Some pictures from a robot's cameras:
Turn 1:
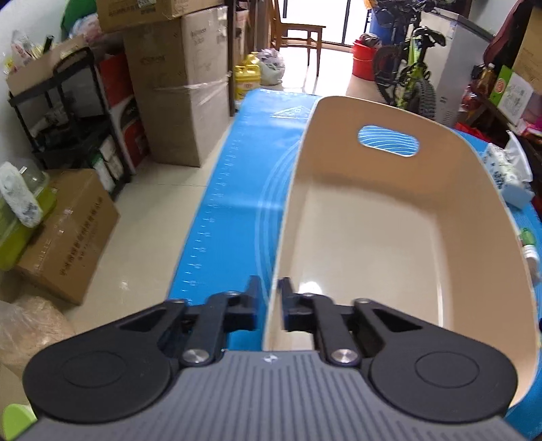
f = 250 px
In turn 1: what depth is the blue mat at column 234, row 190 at 0.323 m.
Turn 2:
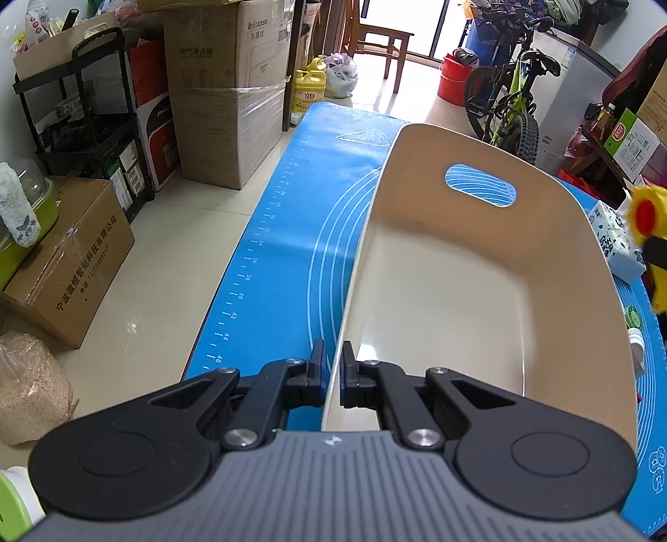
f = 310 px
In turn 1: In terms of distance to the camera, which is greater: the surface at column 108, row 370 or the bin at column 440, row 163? The bin at column 440, row 163.
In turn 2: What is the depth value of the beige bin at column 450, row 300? 0.287 m.
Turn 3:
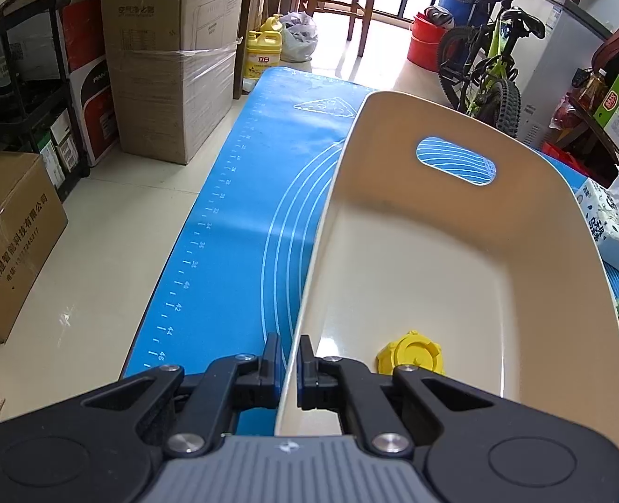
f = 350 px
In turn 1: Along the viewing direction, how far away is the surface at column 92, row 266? 0.687 m.
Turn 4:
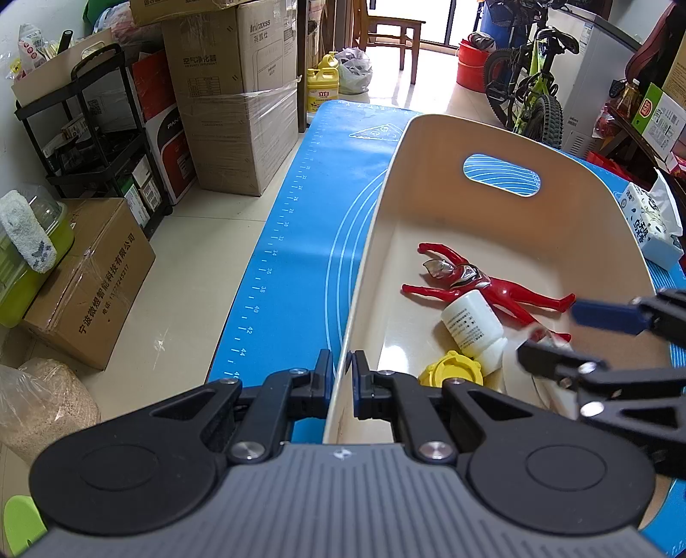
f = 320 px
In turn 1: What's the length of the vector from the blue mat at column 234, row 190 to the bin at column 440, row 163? 0.274 m.
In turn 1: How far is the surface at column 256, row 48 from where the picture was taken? 1.640 m.
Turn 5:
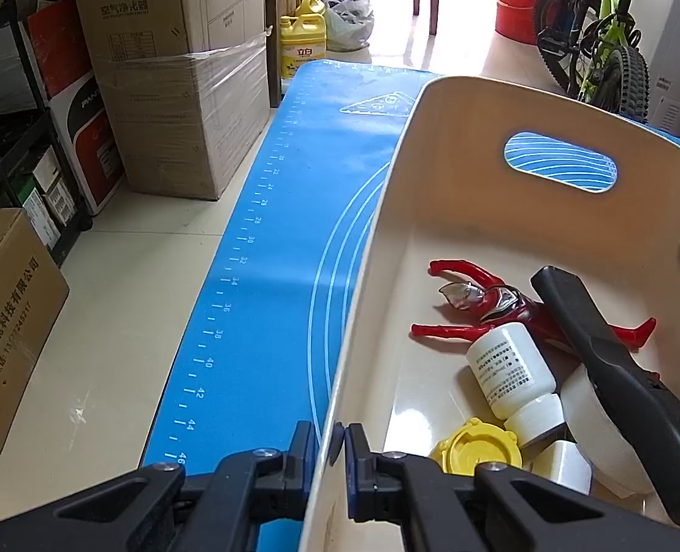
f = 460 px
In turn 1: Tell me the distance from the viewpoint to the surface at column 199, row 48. 0.697 m.
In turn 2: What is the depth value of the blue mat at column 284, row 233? 0.310 m.
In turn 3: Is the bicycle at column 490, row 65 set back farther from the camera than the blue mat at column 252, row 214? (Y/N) Y.
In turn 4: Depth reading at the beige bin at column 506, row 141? 0.243 m.
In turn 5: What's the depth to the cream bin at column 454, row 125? 0.269 m.
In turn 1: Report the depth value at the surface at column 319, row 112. 0.252 m.
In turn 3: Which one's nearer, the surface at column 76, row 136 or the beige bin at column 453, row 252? The beige bin at column 453, row 252.
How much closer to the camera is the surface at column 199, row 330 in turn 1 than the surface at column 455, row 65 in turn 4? 2.033 m.
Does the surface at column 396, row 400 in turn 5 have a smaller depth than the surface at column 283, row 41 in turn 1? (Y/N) Y.
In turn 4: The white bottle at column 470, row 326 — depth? 0.220 m.
